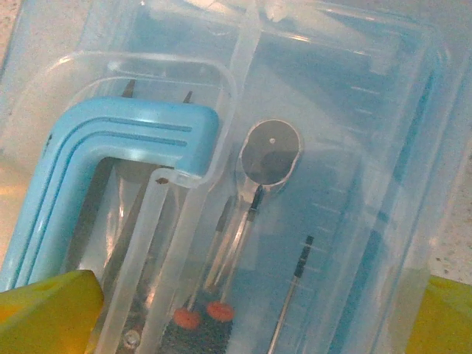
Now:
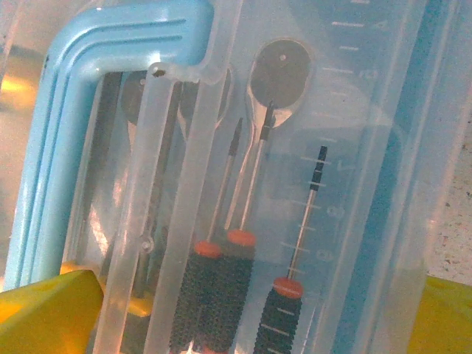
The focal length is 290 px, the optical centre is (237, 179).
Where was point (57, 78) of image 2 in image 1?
moved
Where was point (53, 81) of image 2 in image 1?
moved
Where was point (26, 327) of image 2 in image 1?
on the gripper
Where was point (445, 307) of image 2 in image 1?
on the gripper
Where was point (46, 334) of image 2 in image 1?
on the gripper
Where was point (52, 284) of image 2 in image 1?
on the gripper
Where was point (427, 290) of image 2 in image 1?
on the gripper
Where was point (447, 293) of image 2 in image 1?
on the gripper
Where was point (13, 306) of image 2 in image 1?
on the gripper
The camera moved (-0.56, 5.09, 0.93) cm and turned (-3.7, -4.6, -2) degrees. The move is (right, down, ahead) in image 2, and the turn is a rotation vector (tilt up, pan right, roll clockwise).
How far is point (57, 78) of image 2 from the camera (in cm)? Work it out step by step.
Match in image 1: it moved, so can't triangulate
Estimated depth ~ 10.5 cm
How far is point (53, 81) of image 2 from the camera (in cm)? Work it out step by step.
Match in image 1: it moved, so can't triangulate
Estimated depth ~ 10.5 cm
